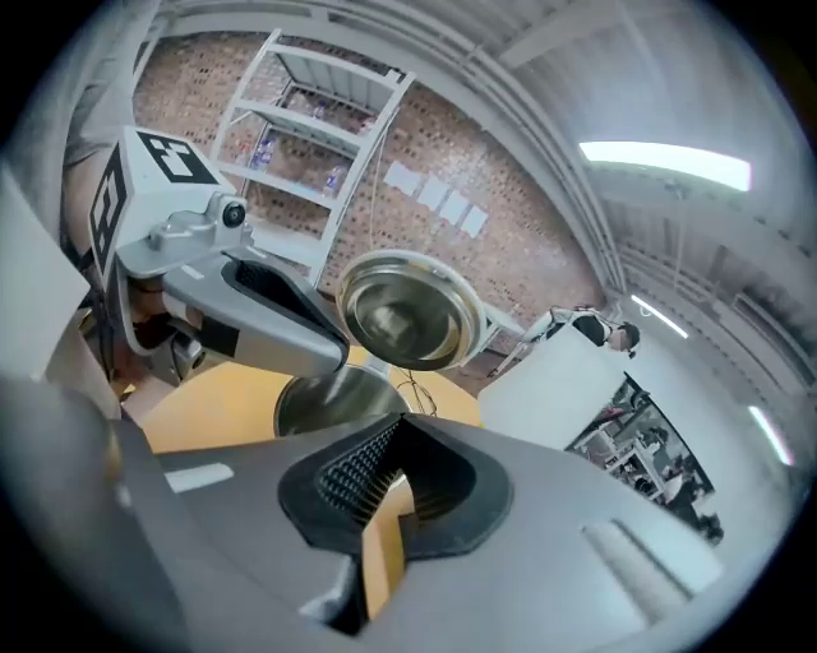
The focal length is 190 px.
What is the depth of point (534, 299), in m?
2.79
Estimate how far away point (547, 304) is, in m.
2.91
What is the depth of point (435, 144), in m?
1.45
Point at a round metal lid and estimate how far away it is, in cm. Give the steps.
Pixel: (410, 309)
Edges: (342, 282), (480, 338)
Apparent span = √((480 − 342)² + (338 − 282)²) = 149 px
True span ≈ 12.1 cm
Depth = focal length × true span ÷ apparent span = 190 × 12.1 ÷ 149 = 15.4 cm
